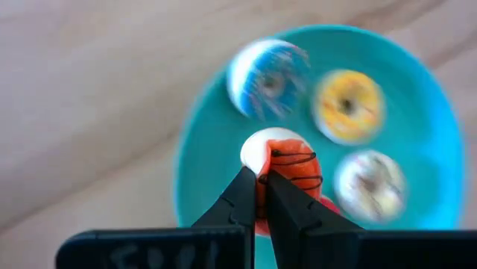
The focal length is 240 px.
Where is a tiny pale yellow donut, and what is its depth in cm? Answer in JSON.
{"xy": [348, 104], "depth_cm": 18.1}
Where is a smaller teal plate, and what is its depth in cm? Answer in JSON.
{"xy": [418, 138], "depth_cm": 19.3}
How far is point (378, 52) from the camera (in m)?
0.17
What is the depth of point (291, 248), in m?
0.07
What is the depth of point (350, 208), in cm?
18.3
